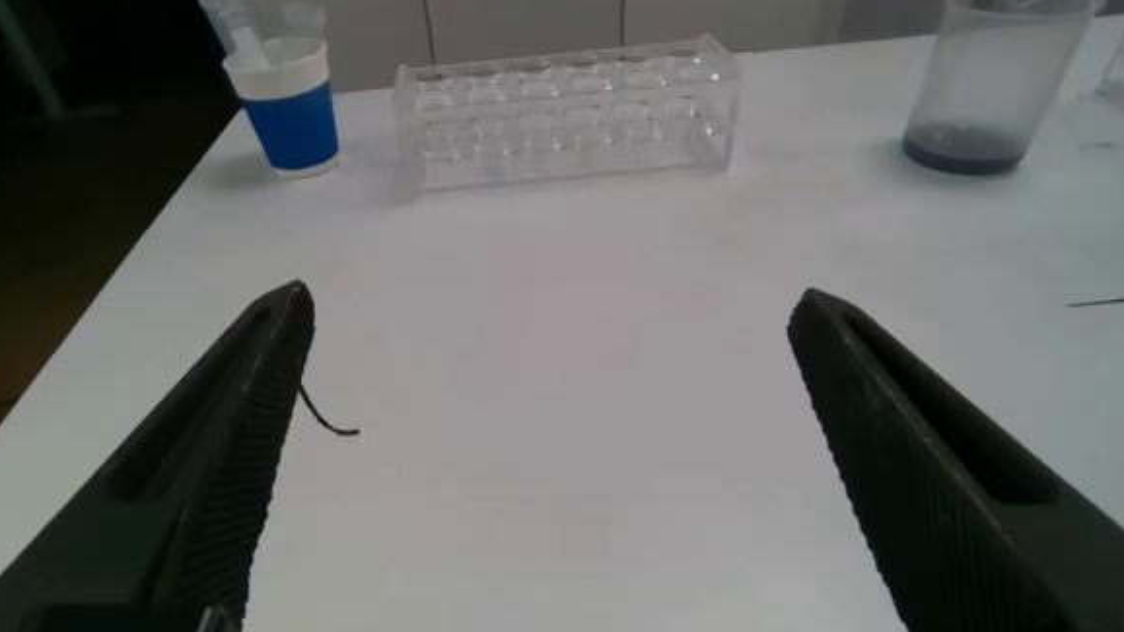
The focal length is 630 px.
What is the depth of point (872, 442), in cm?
9.2
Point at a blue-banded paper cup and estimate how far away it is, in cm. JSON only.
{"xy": [284, 88], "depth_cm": 45.9}
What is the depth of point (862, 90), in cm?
54.9
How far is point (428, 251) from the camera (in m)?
0.41
